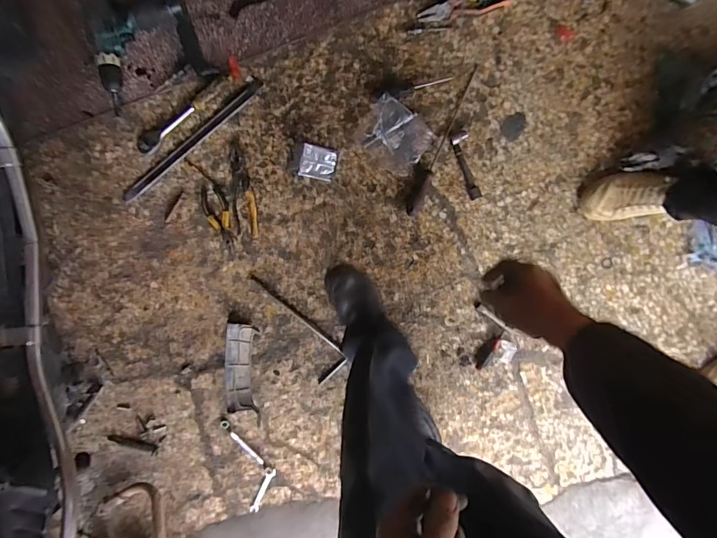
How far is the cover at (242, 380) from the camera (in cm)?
89.4
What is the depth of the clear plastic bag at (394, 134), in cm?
85.6
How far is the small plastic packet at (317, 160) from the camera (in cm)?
86.1
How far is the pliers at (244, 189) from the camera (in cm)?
85.8
